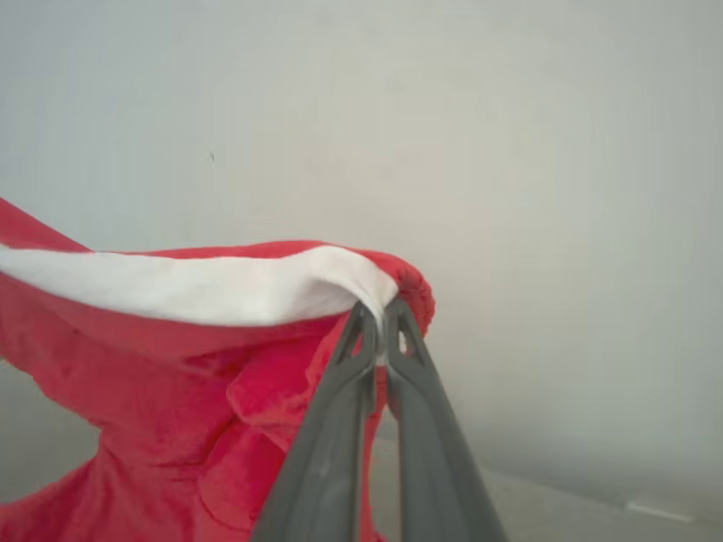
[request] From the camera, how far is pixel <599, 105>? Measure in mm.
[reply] 266
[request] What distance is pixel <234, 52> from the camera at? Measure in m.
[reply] 0.385
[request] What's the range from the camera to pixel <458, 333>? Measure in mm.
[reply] 407
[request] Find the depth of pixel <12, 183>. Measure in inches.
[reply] 27.9
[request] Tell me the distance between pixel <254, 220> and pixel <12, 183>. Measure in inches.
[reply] 22.7
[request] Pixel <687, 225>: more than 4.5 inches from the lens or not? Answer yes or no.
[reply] yes
